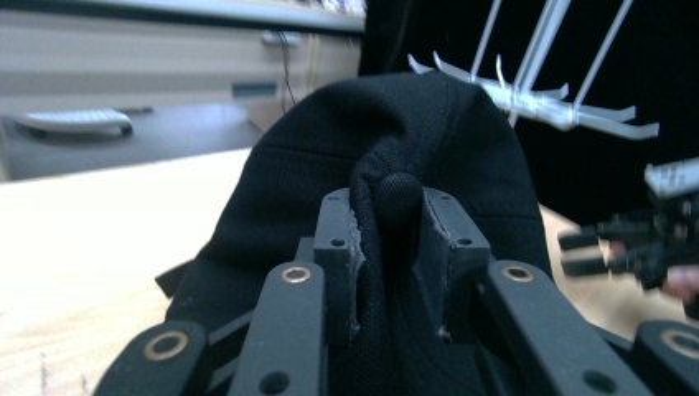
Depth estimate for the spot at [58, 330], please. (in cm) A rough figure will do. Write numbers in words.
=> Twenty-seven centimetres
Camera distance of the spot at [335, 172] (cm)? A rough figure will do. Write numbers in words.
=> Fifteen centimetres
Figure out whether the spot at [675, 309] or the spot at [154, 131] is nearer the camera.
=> The spot at [675, 309]
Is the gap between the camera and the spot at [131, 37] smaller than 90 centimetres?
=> No
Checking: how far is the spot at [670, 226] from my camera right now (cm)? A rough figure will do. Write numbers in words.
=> Thirty-five centimetres
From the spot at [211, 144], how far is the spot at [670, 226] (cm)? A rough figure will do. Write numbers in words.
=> One hundred seventy-seven centimetres
